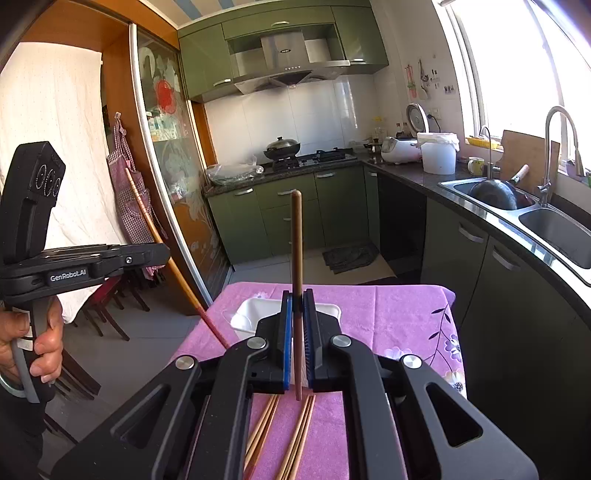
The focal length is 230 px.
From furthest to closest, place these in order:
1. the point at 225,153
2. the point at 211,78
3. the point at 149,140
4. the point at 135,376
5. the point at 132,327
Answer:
the point at 225,153, the point at 132,327, the point at 211,78, the point at 135,376, the point at 149,140

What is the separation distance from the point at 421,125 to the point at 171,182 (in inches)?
66.64

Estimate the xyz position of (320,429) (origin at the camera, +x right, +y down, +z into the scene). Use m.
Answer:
(0.041, 0.284, 0.261)

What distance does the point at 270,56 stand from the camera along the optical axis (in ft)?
4.71

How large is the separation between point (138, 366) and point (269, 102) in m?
2.53

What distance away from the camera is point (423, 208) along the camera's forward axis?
93.8 centimetres

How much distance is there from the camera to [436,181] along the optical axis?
89.9 centimetres

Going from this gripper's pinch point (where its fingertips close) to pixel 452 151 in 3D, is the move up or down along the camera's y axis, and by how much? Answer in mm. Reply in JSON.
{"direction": "up", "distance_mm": 523}

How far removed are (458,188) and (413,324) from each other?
2.463ft

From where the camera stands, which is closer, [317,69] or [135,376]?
[135,376]

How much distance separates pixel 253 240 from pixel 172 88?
1.49m

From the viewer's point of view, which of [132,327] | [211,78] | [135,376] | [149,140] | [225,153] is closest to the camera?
[149,140]

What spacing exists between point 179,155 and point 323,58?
1.64 meters

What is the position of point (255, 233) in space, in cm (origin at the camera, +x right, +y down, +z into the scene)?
(-32.0, -8.6, 193.0)

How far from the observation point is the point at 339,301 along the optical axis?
20.23 inches

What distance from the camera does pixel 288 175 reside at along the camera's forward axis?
66.97 inches

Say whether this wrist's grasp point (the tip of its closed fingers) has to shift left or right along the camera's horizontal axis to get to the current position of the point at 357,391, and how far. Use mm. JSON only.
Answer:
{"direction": "right", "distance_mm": 17}

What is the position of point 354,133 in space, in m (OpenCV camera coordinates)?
(0.616, -1.115, 2.065)

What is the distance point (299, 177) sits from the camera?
1.72m

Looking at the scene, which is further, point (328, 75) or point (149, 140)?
point (328, 75)

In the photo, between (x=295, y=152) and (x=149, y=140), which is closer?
(x=149, y=140)

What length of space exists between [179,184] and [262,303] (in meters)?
1.38

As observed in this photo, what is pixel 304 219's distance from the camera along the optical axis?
1889 millimetres

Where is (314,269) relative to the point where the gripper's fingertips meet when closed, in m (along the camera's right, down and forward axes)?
(0.179, 0.182, 1.766)

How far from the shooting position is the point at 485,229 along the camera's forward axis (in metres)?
0.53

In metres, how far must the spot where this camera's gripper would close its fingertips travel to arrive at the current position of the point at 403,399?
0.08

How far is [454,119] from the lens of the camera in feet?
3.44
